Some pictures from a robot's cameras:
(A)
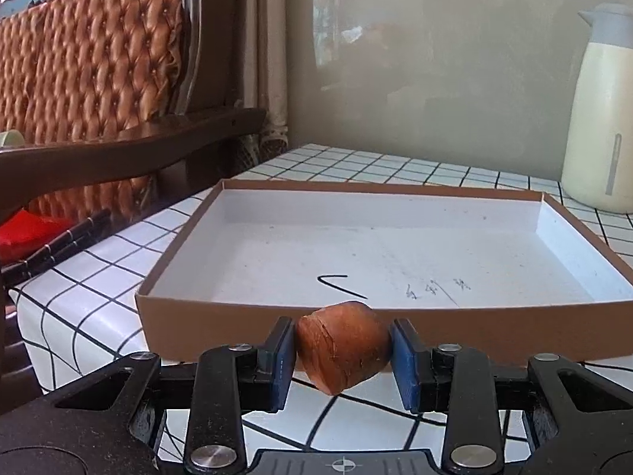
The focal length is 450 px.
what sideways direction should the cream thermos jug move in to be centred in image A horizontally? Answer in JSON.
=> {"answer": "left"}
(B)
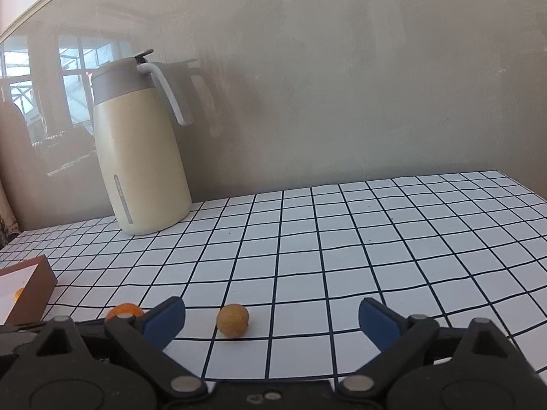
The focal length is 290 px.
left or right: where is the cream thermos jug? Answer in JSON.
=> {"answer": "left"}
